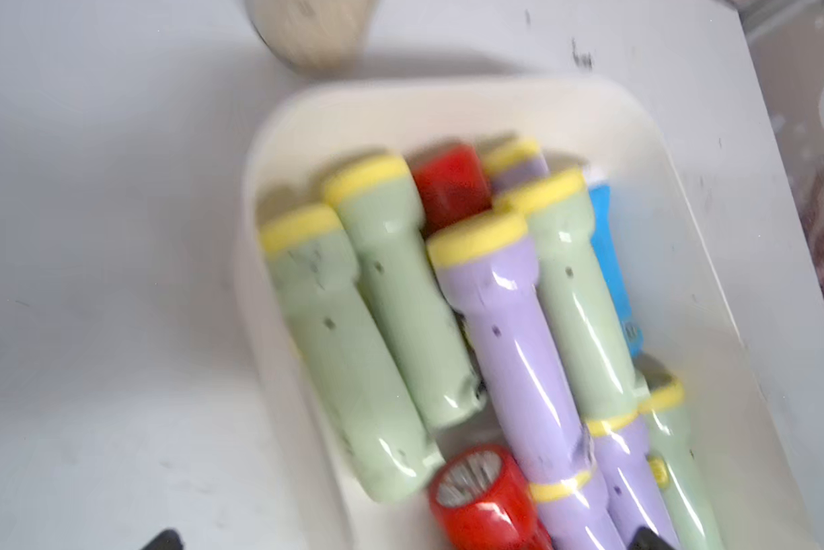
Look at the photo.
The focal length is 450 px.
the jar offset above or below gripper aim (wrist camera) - 10.6 centimetres up
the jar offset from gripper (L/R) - 4.3 centimetres to the left
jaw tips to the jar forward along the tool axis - 18.6 centimetres
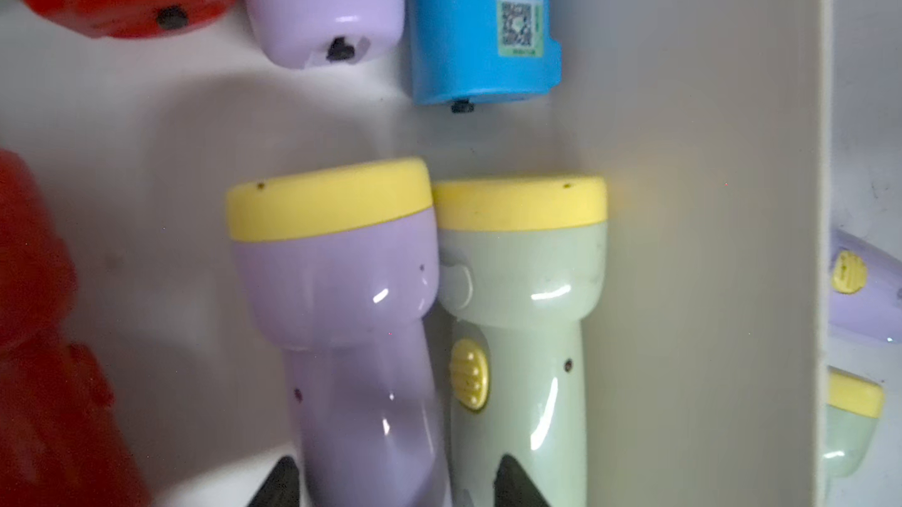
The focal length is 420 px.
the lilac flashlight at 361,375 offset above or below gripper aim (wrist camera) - 2.3 centimetres up
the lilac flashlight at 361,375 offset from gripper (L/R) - 0.7 centimetres to the left
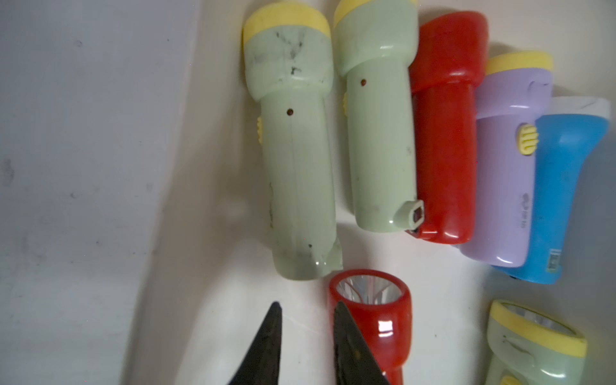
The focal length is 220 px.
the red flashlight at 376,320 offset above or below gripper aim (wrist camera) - 1.2 centimetres down
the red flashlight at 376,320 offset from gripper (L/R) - 3.4 centimetres to the right
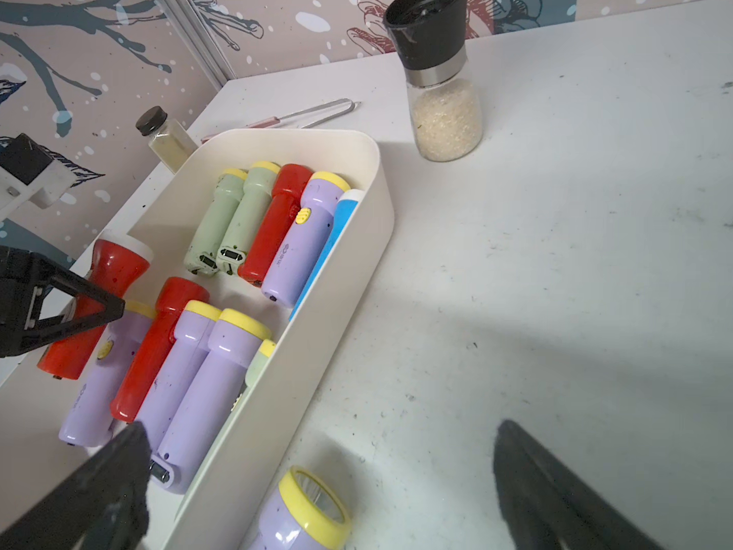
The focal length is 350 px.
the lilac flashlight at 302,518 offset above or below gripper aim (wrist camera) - 11.1 centimetres down
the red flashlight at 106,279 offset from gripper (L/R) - 18.5 centimetres to the left
